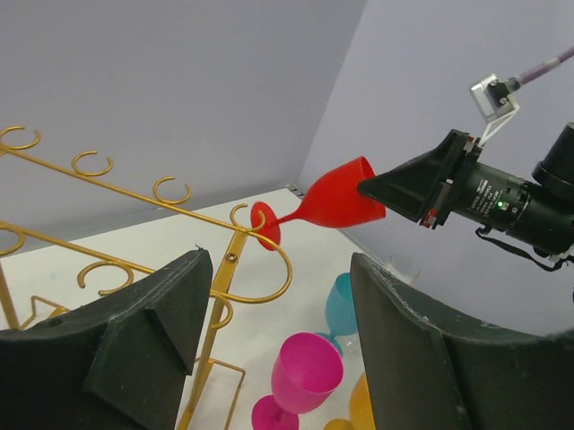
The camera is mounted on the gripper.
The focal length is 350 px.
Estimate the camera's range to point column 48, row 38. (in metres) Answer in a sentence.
Measured from the camera, point column 48, row 38 is 0.481 metres away.
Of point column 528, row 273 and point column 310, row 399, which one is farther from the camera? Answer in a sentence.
Between point column 310, row 399 and point column 528, row 273, the object deeper in the scene is point column 528, row 273.
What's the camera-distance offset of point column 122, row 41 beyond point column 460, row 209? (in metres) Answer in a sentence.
How much farther point column 122, row 41 is than point column 460, row 209 from the camera: 0.201 metres.
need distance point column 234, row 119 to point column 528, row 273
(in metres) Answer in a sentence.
The straight-line distance between point column 234, row 119 and point column 528, row 273 is 0.733 metres.
